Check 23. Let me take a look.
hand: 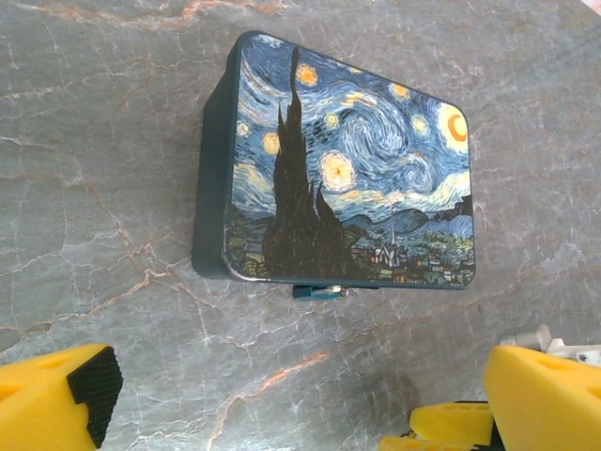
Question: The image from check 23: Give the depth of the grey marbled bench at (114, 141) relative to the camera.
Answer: 21.9 cm

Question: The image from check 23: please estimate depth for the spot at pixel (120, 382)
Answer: 9.7 cm

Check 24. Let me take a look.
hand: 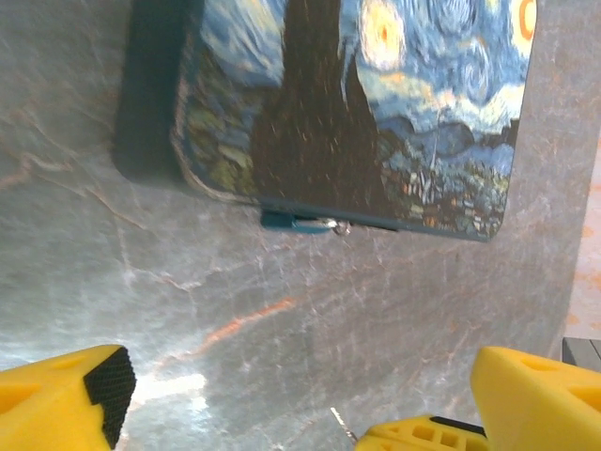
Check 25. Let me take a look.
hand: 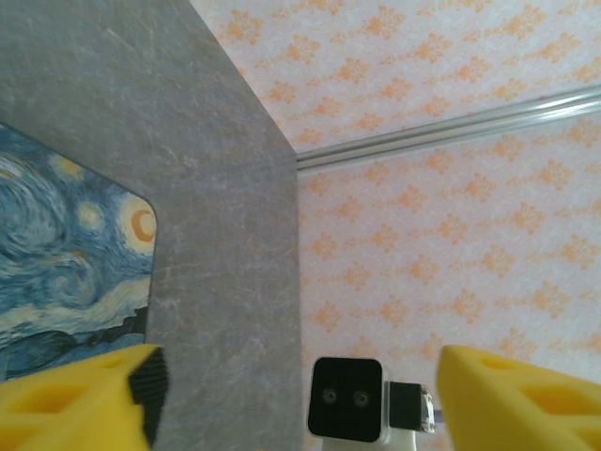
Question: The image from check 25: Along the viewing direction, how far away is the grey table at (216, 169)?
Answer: 45.7 cm

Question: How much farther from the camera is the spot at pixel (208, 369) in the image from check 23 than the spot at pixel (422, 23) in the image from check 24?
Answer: 9.8 cm

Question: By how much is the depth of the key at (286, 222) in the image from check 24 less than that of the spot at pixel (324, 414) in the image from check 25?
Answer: 2.7 cm

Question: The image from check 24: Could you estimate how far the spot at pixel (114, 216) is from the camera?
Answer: 14.3 cm

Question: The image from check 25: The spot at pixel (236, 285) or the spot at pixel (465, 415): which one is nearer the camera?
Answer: The spot at pixel (465, 415)

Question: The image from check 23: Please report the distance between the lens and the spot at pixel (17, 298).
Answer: 18.7 cm

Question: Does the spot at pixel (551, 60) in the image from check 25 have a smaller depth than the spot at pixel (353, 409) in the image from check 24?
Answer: No

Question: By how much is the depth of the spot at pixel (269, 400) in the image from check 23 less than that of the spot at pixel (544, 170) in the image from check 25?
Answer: 40.8 cm

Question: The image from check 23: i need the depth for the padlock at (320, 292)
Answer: 23.6 cm

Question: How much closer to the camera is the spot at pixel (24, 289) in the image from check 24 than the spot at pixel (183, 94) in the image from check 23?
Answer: 11.6 cm

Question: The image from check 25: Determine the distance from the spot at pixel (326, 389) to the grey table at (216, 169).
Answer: 32.2 cm

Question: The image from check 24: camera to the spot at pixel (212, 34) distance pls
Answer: 8.3 cm

